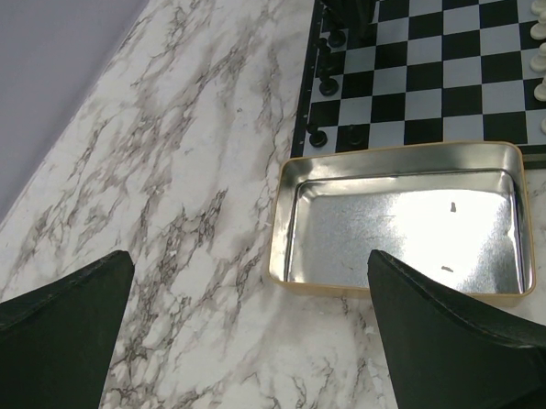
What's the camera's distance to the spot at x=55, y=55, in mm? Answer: Looks like 579 millimetres.
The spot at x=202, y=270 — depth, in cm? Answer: It's about 41.1 centimetres away.
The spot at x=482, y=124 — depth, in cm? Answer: It's roughly 34.2 centimetres from the lens.
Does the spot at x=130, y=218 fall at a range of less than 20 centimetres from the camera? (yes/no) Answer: No.
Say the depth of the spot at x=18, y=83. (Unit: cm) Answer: 55.0 centimetres or so.
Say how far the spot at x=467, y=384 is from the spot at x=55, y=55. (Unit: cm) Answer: 66.8 centimetres or so.
